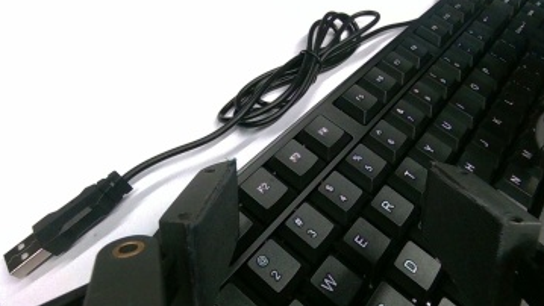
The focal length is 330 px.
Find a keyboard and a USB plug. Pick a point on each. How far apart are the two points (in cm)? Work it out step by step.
Keyboard: at (337, 281), depth ≈ 10.9 cm
USB plug: at (58, 229), depth ≈ 11.8 cm
Difference in the image plane ≈ 10.1 cm
Depth difference = 11.8 - 10.9 = 0.9 cm
Total distance = √(difference in the image plane² + depth difference²) = √(10.1² + 0.9²) = 10.1 cm
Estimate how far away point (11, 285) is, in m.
0.113
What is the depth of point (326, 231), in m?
0.118
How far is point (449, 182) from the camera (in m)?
0.083
